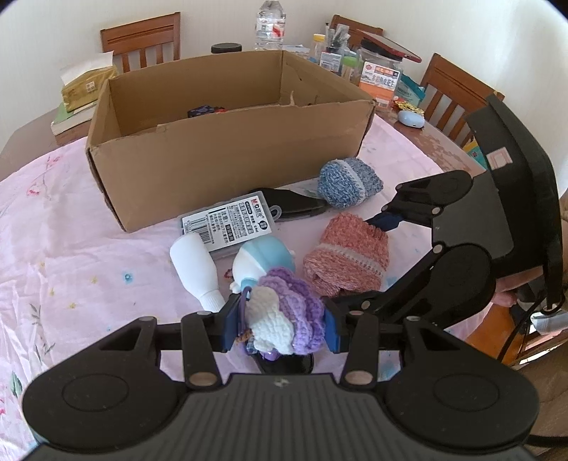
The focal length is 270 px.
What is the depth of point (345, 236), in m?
0.224
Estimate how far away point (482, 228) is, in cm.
13.2
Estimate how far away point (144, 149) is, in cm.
17.9
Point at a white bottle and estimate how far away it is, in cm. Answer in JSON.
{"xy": [271, 18], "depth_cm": 41.9}
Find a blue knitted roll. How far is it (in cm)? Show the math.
Pixel: (346, 183)
Edge pixels: (333, 160), (360, 203)
Size in pixels = sqrt((360 - 333)^2 + (203 - 160)^2) = 51 px
Actual size: about 5.3 cm
Depth = focal length * actual size / size in pixels = 270 * 5.3 / 51 = 28.1 cm
